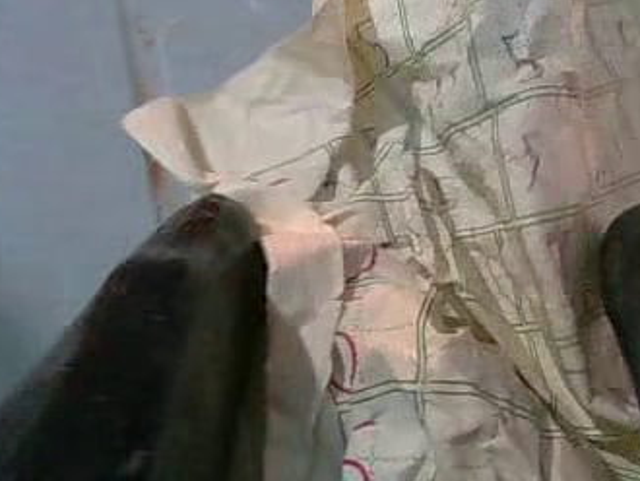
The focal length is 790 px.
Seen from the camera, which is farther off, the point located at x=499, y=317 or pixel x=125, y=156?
pixel x=125, y=156
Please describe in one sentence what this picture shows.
The picture shows a close view of a crumpled, pale material with a pattern of crossing lines and some reddish curved marks, lying against a bluish-grey surface with dark gripper fingers at the left and right edges.
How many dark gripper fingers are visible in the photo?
Two gripper fingers.
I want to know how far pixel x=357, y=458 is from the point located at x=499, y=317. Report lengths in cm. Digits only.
2.4
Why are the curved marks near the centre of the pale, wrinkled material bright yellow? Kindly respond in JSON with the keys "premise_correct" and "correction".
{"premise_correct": false, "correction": "The curved marks are not bright yellow; they are a reddish-pink colour."}
